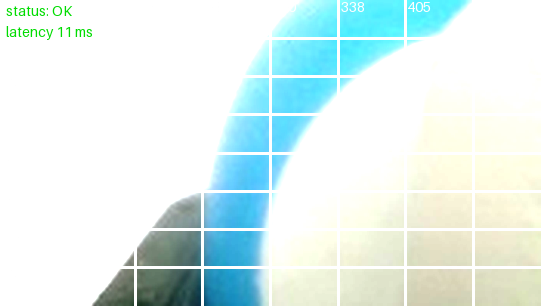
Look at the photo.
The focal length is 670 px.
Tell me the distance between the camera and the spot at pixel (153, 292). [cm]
7.5 centimeters
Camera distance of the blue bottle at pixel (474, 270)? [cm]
5.7 centimeters
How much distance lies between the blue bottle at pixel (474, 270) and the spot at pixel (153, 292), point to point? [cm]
3.6 centimeters
